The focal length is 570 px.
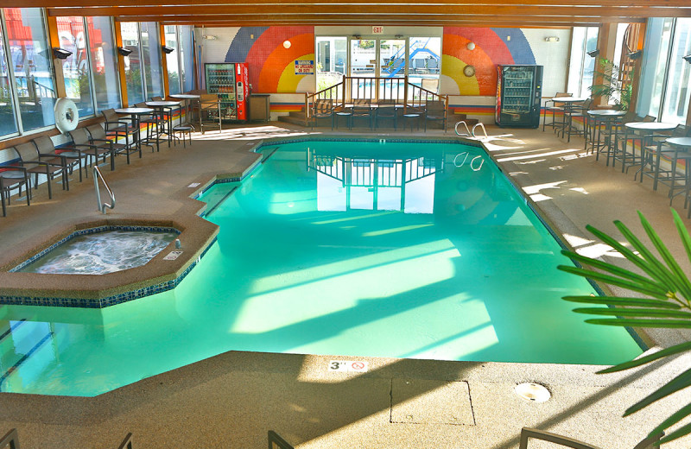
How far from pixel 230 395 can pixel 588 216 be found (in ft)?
16.9

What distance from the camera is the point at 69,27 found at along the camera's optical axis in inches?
391

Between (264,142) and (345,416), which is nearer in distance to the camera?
(345,416)

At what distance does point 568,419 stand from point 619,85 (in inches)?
464

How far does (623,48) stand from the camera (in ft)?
40.6

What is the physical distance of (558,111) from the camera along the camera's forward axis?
1555 cm

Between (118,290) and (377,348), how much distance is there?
2.31 m

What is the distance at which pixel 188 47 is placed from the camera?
15.5 meters

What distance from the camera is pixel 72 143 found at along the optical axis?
9305 millimetres

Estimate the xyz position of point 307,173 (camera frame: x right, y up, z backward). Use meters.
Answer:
(-0.72, 0.95, -10.69)

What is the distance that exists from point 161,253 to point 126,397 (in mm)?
2608

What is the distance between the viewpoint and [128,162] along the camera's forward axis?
10156 millimetres

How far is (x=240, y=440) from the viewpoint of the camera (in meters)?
2.87

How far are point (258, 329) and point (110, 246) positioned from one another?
2.49 meters

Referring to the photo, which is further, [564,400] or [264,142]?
[264,142]

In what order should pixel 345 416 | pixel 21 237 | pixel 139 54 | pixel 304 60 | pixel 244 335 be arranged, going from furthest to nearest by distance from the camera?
pixel 304 60, pixel 139 54, pixel 21 237, pixel 244 335, pixel 345 416

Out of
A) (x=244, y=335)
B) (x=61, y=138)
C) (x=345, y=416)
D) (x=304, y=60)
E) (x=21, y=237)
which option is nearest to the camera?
(x=345, y=416)

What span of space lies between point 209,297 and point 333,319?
1245 millimetres

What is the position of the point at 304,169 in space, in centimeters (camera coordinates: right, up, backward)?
(-80, 107, -1105)

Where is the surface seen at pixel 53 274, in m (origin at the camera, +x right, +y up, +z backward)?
(-2.65, -0.45, -5.16)

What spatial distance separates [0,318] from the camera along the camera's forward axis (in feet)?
15.7

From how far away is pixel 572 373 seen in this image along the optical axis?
11.5 feet

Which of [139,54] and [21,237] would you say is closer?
[21,237]
